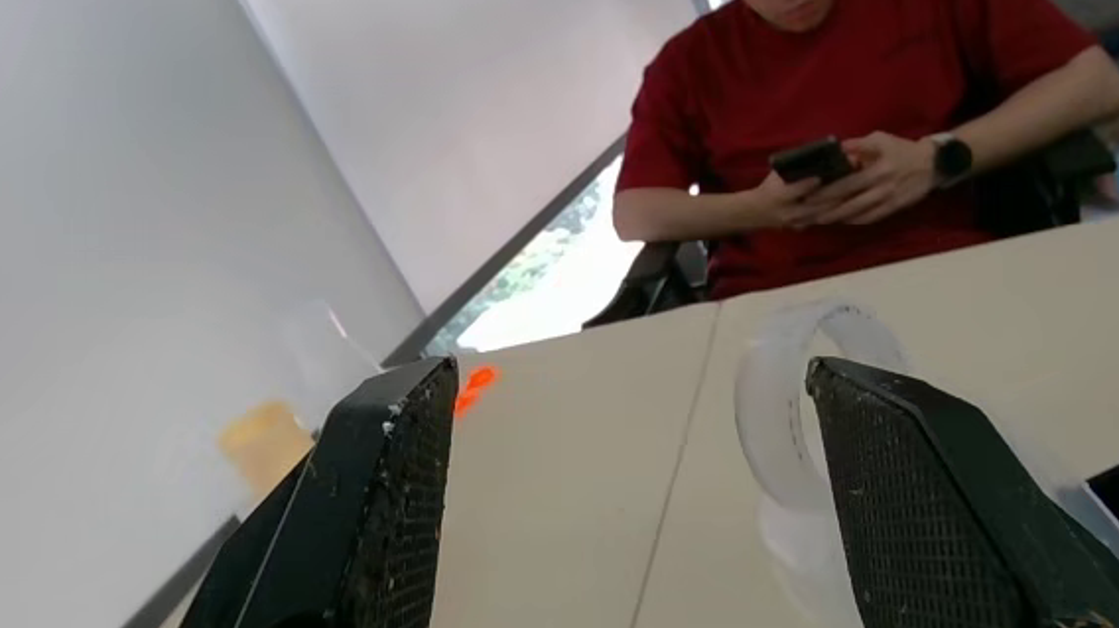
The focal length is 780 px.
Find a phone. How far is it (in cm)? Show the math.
Location: (810, 158)
Endpoints: (778, 176), (846, 154)
Apparent size = sqrt((846 - 778)^2 + (176 - 154)^2) = 71 px
Real size ≈ 7.6 cm
Distance = focal length * real size / apparent size = 780 * 7.6 / 71 = 83.5 cm
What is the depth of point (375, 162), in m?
1.042
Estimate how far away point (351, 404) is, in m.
0.080
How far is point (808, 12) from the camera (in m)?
1.010
